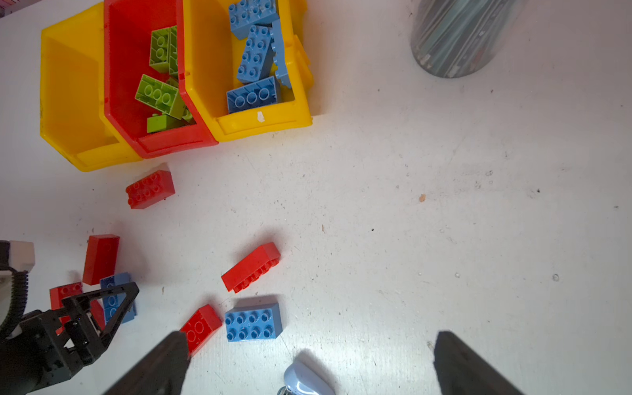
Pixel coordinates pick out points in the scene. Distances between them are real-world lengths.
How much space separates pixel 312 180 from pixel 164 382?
0.249 m

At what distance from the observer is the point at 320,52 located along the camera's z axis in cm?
31.8

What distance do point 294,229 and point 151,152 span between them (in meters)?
0.210

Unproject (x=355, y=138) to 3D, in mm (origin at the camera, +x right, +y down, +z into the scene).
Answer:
(43, -62, 301)

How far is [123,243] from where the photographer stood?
0.393 m

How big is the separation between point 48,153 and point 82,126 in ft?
0.465

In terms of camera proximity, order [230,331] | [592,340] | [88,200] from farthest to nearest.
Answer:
1. [88,200]
2. [230,331]
3. [592,340]

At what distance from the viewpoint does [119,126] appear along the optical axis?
0.319m

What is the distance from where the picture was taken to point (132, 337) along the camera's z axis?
14.91 inches

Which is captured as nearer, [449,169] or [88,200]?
[449,169]

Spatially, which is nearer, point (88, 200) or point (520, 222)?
point (520, 222)

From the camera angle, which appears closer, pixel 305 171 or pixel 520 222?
pixel 520 222

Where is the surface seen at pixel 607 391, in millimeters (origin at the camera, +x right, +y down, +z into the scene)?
(240, 149, 231)

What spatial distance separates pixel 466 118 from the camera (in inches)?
10.66

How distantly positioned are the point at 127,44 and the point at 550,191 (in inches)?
19.93

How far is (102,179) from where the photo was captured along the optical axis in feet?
1.357

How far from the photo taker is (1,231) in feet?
1.590

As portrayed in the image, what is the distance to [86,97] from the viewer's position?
0.396 metres

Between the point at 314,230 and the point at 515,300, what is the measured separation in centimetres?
20.0

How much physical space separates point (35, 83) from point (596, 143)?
0.820 metres

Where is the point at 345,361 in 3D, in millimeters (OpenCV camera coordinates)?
(31, 166, 292)

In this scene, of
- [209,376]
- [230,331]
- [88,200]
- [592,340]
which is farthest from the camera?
[88,200]

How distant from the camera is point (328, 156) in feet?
1.015
